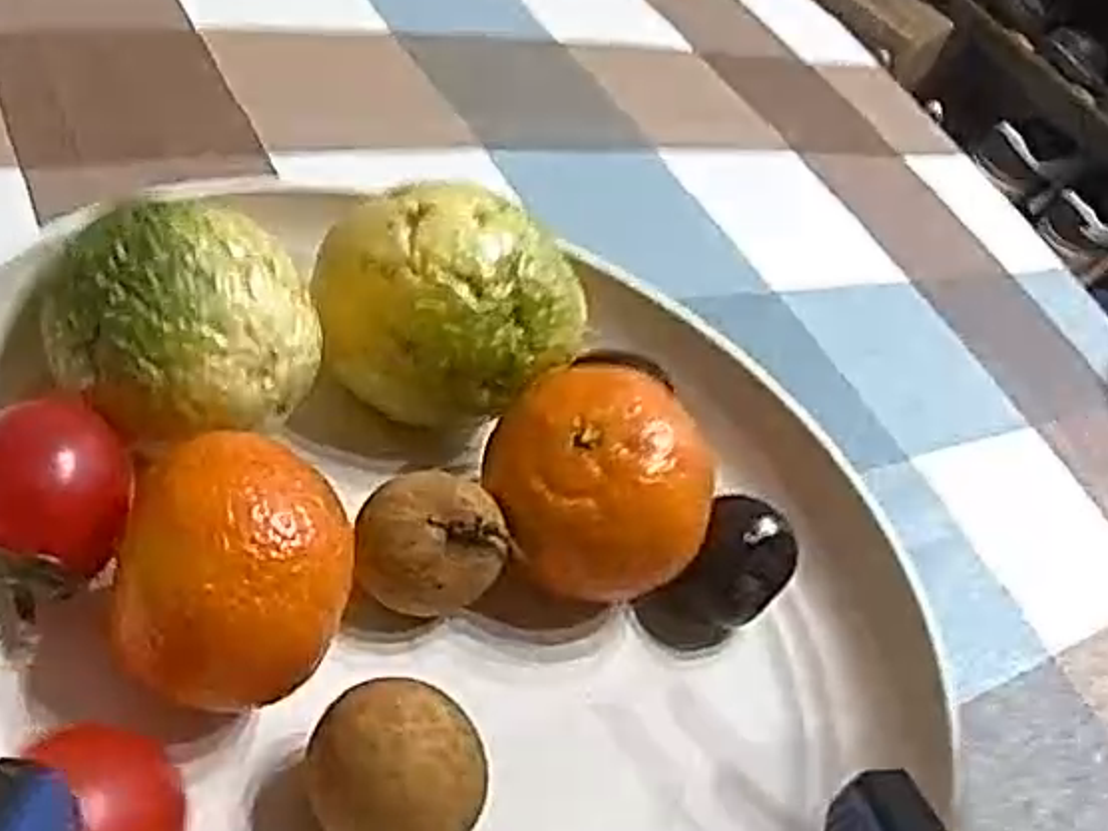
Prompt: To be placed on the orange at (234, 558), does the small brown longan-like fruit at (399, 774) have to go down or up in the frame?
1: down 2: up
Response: 2

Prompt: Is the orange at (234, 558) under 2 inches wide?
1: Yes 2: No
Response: 1

